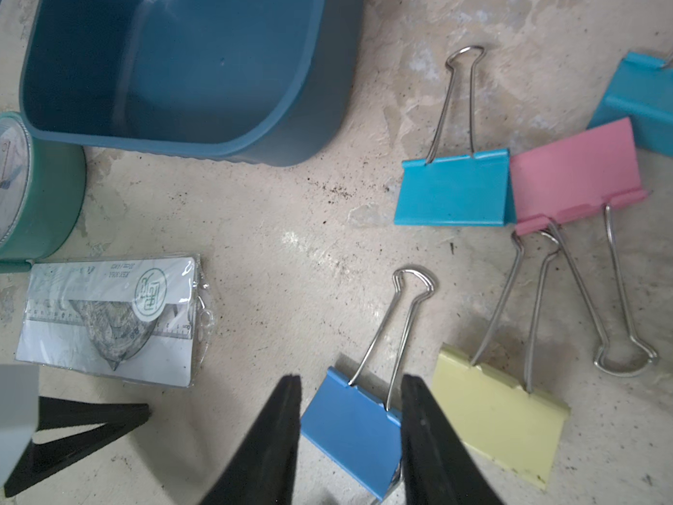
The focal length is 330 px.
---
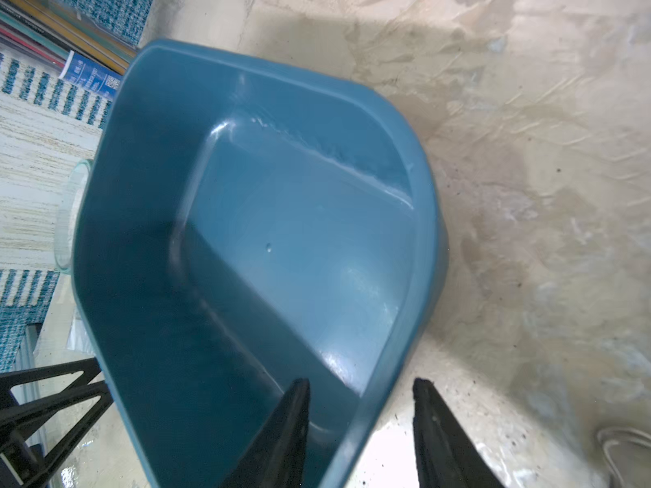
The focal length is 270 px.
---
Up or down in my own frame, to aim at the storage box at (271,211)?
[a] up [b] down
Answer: a
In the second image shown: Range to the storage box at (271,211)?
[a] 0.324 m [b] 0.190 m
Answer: b
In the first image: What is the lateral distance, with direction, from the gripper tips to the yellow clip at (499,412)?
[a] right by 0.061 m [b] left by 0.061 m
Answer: a
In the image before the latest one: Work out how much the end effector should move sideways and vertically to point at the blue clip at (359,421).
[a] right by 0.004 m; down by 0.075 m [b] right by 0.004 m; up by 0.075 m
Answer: a
